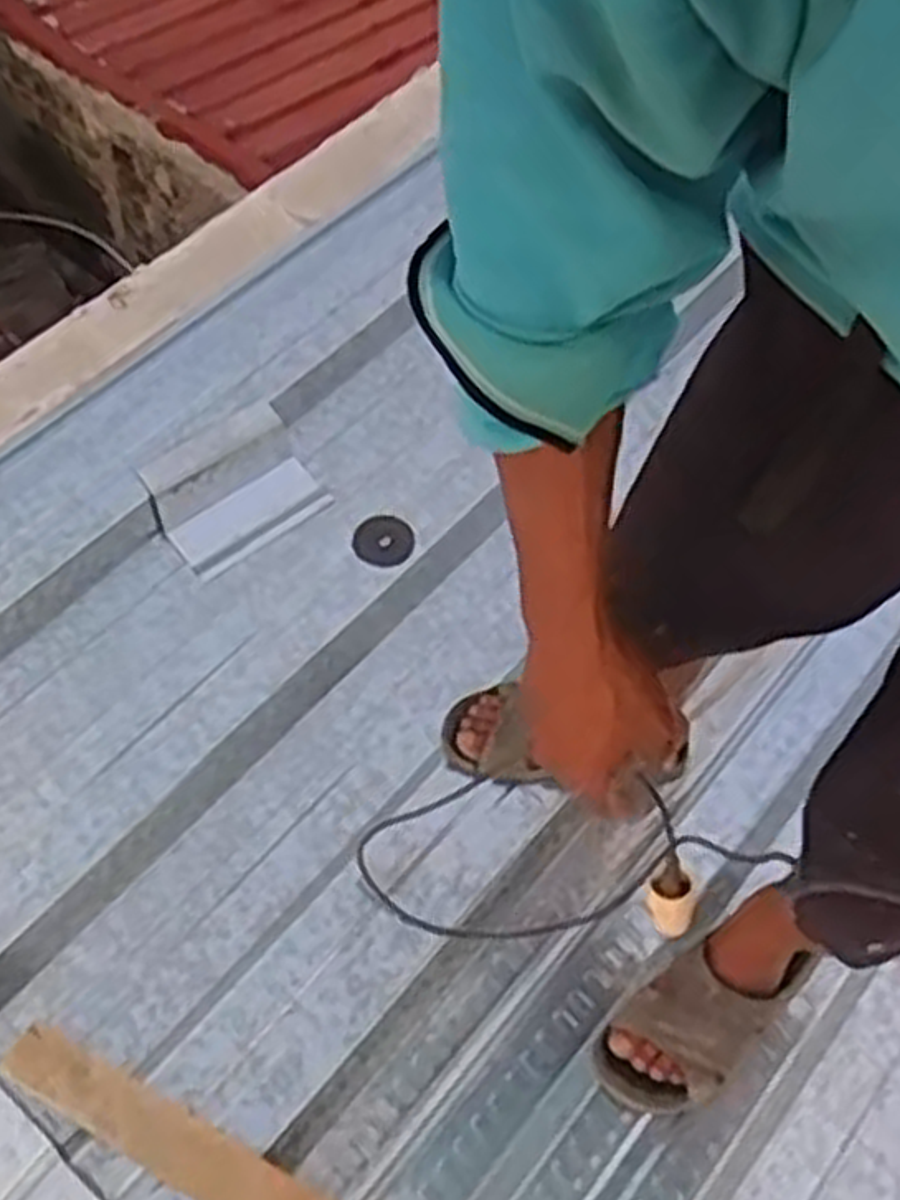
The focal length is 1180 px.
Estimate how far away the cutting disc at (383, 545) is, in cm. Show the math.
Opposite edges: (350, 542), (416, 541)
Real size ≈ 8.2 cm
Apparent size = √((416 - 350)² + (542 - 541)²) = 66 px
Distance = focal length · real size / apparent size = 1180 · 8.2 / 66 = 146.6 cm
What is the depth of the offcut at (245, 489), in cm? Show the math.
Opposite edges: (159, 533), (295, 449)
Real size ≈ 21.1 cm
Apparent size = √((295 - 159)² + (533 - 449)²) = 160 px
Distance = focal length · real size / apparent size = 1180 · 21.1 / 160 = 155.6 cm
